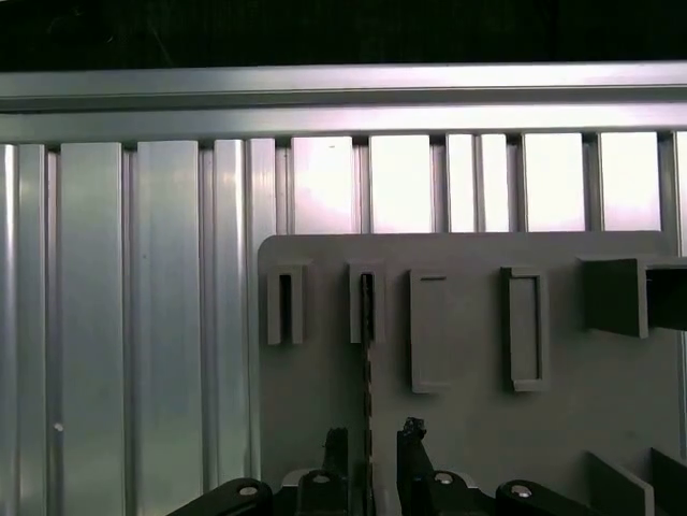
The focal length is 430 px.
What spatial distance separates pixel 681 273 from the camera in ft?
0.619

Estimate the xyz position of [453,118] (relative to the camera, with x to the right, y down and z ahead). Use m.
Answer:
(0.057, -0.074, 0.217)

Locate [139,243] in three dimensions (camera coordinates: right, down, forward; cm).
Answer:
(-10.3, -1.0, 21.6)

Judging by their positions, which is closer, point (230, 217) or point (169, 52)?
point (230, 217)

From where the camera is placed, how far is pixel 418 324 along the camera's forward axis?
0.199 meters

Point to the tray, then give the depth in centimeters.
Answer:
(472, 425), 20.9 centimeters

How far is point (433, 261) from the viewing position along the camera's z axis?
0.210 metres

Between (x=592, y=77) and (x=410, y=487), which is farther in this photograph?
(x=592, y=77)

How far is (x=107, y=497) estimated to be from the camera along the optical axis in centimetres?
21.3

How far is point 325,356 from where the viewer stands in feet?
0.685

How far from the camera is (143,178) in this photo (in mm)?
217

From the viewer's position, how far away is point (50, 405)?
213 mm

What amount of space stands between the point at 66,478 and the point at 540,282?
25.4 centimetres

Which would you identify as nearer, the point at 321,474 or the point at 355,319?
the point at 321,474

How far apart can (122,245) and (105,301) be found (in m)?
0.029

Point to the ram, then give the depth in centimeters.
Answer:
(368, 360), 19.5 centimeters

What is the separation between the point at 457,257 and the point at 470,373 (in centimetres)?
5.7

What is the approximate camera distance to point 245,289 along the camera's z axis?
215mm

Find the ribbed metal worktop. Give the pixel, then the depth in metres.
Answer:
[140, 323], 0.214 metres

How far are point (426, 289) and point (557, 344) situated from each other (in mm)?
73
